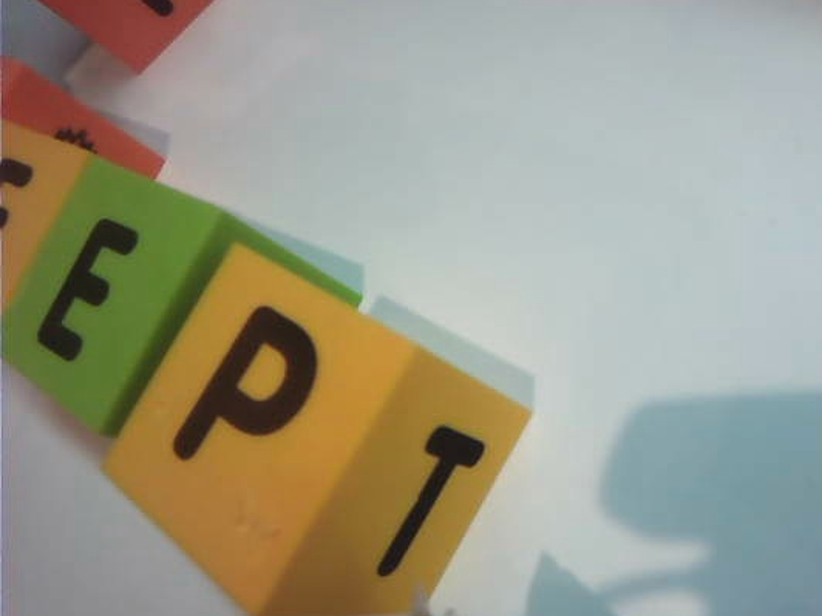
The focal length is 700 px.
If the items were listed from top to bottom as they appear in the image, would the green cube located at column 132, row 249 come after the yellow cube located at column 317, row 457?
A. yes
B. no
B. no
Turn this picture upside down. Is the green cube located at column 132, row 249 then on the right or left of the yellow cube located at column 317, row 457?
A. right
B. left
A. right
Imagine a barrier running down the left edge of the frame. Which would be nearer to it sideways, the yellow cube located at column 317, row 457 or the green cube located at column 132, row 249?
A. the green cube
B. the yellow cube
A. the green cube
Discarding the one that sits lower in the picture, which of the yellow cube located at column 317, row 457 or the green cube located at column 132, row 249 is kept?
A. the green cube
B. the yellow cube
A. the green cube
